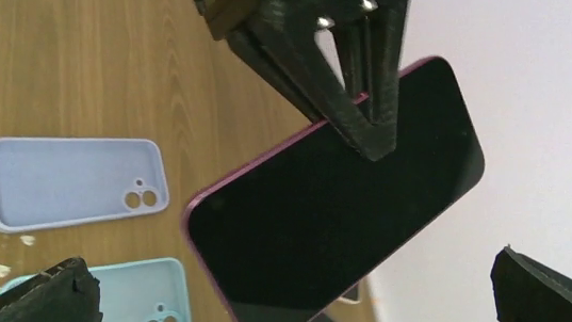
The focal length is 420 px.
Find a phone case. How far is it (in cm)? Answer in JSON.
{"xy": [44, 182], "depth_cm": 34.5}
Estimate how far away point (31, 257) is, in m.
0.322
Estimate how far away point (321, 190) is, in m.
0.171
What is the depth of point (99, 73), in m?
0.425
